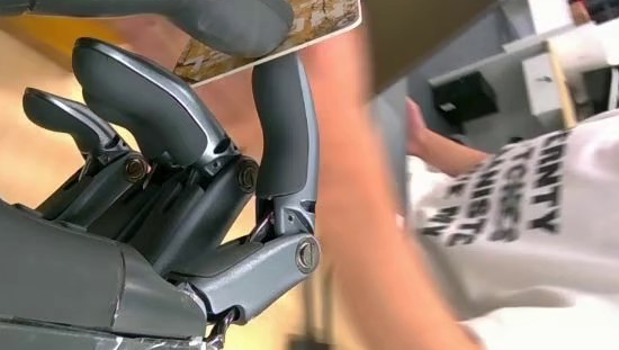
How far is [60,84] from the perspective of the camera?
29.4 centimetres

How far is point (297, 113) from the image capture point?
0.447ft

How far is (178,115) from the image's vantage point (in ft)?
0.43

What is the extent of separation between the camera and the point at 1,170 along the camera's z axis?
10.09 inches
